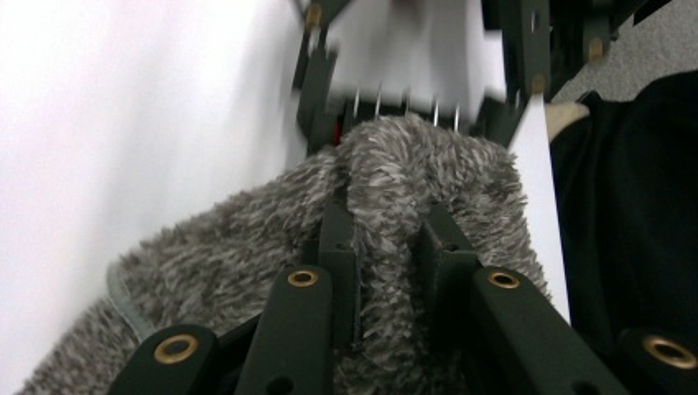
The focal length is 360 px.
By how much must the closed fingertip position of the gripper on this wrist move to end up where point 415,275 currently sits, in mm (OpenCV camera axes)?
(5, 10, -33)

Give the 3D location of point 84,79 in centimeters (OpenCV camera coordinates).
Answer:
(-11.5, -5.2, 15.5)

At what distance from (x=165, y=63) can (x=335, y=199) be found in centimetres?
12.6

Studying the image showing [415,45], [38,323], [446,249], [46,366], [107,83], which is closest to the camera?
[446,249]

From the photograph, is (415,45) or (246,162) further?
(415,45)

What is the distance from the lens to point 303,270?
6.9 centimetres

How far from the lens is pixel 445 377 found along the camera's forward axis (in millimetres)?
76

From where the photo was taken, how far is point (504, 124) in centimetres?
14.1

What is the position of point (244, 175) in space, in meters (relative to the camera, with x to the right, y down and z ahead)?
(-0.045, -0.010, 0.153)

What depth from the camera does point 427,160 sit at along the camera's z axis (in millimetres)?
92

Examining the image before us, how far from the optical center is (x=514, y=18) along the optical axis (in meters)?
0.128

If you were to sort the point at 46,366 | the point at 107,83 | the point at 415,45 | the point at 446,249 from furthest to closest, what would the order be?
the point at 415,45 → the point at 107,83 → the point at 46,366 → the point at 446,249

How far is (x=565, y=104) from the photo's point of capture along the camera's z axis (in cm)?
33.7

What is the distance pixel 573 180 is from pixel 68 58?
328 millimetres

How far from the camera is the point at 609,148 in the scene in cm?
27.8

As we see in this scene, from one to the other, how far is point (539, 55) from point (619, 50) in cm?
134.5

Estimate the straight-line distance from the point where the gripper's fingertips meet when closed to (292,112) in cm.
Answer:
7.9

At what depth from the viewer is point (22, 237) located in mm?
133

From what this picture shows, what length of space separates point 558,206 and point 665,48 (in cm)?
135.0

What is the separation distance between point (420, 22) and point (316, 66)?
0.296 ft

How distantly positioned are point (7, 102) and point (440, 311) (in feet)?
0.611

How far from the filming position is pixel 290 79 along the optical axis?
0.561 ft

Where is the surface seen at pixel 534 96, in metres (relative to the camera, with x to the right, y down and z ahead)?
(0.072, -0.039, 0.138)

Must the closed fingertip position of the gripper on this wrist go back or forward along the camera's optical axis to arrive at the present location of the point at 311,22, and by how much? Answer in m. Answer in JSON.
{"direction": "forward", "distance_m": 0.020}

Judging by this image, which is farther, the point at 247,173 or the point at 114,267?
the point at 247,173

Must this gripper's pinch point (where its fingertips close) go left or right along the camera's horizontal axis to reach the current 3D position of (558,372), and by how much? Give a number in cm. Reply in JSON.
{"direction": "right", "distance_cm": 1.8}

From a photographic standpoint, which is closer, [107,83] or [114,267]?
[114,267]
